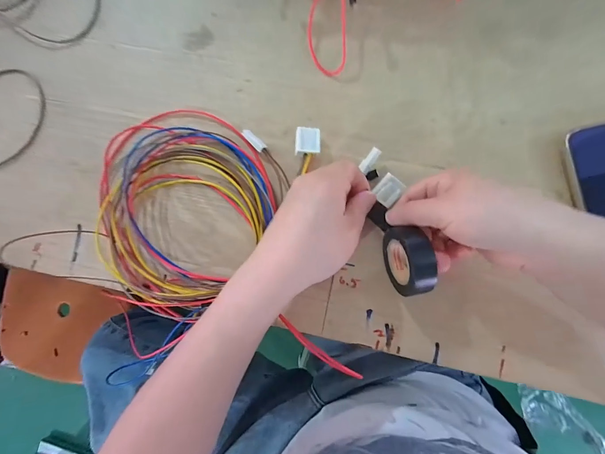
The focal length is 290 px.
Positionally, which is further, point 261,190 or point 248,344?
point 261,190

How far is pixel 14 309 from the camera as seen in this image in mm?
569

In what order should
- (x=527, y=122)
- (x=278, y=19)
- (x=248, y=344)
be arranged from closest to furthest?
(x=248, y=344) → (x=527, y=122) → (x=278, y=19)

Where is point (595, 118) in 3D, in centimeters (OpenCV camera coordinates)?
(25.0, -9.3, 24.7)

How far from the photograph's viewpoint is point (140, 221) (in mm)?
288

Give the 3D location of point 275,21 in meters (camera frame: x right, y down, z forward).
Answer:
(-0.027, -0.207, 0.290)

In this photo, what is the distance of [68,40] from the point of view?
30.8cm

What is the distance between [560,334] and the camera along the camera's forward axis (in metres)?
0.243

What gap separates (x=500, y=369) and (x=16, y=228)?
478mm

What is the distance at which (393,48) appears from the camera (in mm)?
274

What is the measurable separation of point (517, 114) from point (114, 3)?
0.421 meters

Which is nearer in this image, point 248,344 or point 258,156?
point 248,344

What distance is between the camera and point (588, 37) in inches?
10.34

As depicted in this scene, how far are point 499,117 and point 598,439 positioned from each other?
1163 millimetres

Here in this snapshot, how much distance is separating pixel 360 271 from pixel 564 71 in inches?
10.20

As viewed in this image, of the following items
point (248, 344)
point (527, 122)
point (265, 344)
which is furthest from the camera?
point (265, 344)

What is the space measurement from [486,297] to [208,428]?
0.843 ft

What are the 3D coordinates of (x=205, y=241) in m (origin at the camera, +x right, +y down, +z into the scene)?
(-0.096, 0.014, 0.286)

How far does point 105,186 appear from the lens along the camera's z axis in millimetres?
286

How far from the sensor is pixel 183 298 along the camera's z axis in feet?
0.876

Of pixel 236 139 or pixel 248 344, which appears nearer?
pixel 248 344

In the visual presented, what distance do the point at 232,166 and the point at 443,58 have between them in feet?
0.739

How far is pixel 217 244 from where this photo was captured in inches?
11.19
